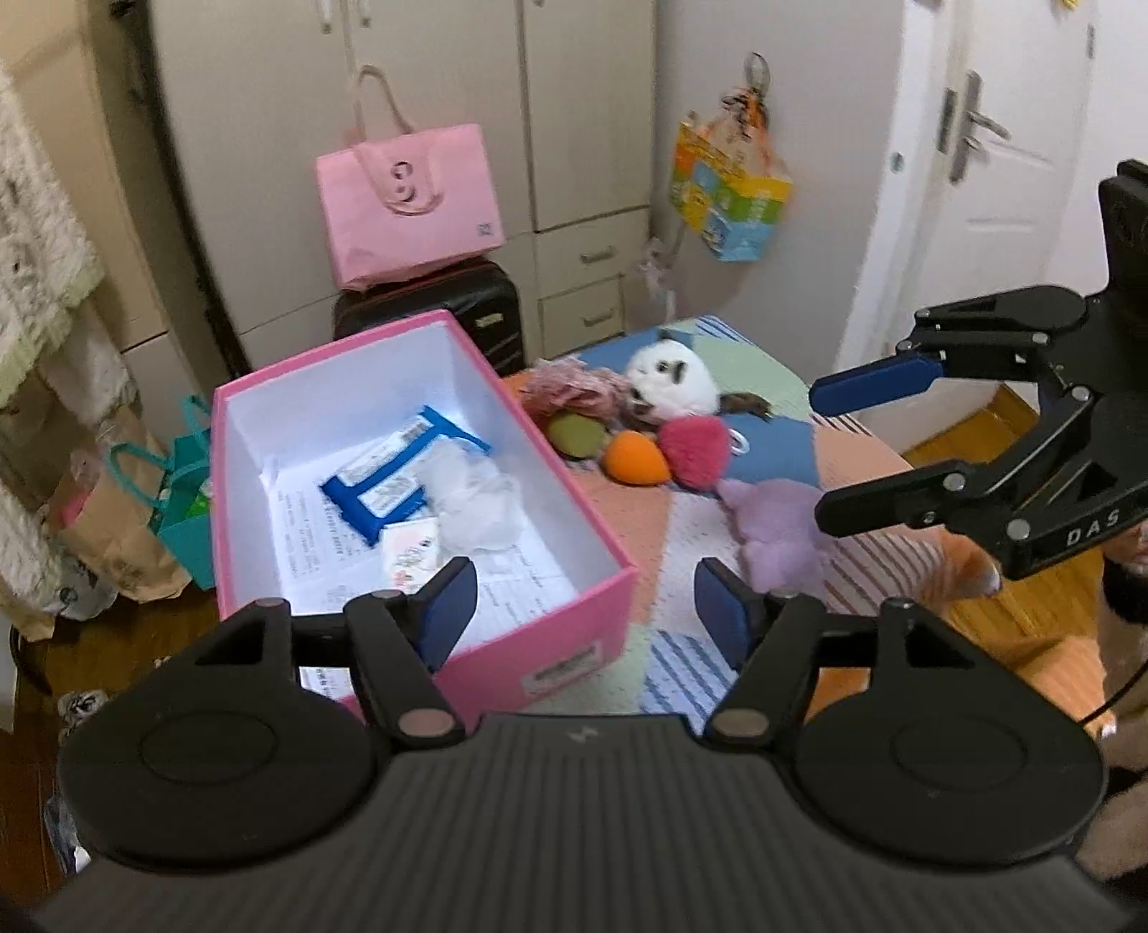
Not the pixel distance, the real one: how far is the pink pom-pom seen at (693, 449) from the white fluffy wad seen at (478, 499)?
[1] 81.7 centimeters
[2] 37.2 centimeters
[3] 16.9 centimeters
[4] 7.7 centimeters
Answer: [3] 16.9 centimeters
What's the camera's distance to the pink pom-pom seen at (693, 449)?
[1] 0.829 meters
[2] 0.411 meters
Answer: [2] 0.411 meters
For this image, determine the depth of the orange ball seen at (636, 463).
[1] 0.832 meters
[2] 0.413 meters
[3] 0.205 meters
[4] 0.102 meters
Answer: [2] 0.413 meters
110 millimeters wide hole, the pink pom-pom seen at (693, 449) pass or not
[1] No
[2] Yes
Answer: [2] Yes
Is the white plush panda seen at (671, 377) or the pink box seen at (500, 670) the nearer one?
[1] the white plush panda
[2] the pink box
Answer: [2] the pink box
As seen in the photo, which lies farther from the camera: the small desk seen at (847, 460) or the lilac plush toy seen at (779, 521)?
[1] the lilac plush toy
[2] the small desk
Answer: [2] the small desk
